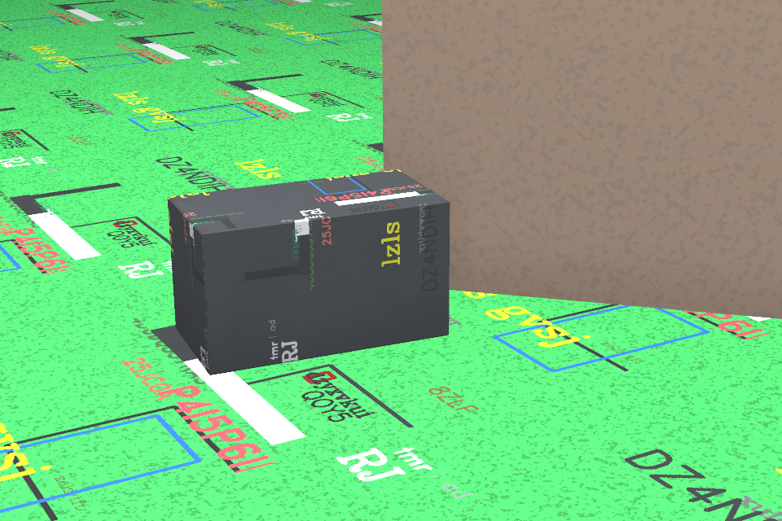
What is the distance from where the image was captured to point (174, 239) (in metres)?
0.679

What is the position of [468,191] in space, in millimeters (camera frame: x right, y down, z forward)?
(42, -37, 736)

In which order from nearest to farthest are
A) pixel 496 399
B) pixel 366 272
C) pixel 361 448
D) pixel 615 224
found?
pixel 361 448
pixel 496 399
pixel 366 272
pixel 615 224

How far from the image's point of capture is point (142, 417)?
608 mm

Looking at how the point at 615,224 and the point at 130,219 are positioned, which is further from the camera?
the point at 130,219

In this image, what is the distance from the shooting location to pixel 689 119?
692mm

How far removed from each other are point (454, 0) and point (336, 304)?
0.171 meters

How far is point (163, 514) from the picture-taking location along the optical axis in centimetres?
52.7

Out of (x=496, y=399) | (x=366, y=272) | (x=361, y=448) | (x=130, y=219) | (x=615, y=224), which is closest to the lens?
(x=361, y=448)

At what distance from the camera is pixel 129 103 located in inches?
47.41

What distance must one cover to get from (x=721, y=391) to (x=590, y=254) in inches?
5.01

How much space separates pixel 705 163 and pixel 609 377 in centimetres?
13.0

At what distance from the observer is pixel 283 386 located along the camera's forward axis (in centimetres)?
63.8

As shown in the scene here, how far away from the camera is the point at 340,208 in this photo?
2.164ft

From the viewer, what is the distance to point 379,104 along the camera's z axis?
119.4 centimetres

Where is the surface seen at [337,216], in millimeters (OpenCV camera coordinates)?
(-25, -21, 650)

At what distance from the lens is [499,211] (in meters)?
0.735

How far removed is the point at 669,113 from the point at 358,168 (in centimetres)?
34.6

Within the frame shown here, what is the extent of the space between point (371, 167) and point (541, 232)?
0.288 metres

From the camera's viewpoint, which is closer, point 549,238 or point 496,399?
point 496,399

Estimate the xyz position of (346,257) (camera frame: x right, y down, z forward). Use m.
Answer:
(-0.021, -0.001, 0.658)

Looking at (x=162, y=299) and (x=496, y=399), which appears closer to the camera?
(x=496, y=399)

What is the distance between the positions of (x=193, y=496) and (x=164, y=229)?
0.348 m
